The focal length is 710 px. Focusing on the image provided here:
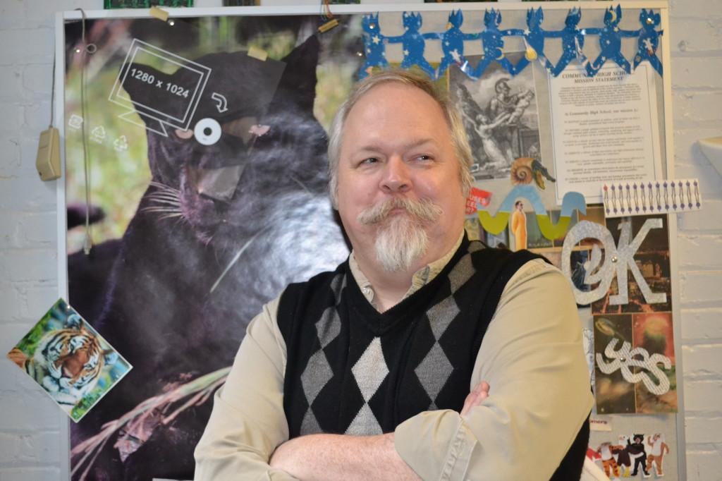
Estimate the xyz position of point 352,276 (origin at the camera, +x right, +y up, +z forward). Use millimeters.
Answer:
(-20, -83, 1628)

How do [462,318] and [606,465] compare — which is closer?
[462,318]

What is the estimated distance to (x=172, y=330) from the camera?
2.01 meters

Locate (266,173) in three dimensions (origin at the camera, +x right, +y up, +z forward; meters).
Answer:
(-0.27, 0.19, 2.04)

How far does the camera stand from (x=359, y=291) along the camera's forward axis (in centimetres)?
158

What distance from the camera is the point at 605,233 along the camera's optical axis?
205 centimetres

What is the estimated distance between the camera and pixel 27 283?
2066mm

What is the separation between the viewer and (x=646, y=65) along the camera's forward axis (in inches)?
82.1

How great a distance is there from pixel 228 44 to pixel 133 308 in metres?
0.80

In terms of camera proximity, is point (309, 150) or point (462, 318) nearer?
point (462, 318)

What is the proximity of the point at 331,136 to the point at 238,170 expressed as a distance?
0.43 metres

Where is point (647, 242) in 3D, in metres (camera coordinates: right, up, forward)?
(0.83, -0.01, 2.05)

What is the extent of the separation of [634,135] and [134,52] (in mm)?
1466

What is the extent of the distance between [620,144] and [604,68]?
0.76 feet

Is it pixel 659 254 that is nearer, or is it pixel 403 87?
pixel 403 87

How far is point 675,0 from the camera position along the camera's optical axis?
2.14m

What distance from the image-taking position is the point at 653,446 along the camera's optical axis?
2.03 metres

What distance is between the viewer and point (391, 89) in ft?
5.24

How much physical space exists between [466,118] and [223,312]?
0.89 metres

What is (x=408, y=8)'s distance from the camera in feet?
6.73

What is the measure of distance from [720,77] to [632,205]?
0.49 m
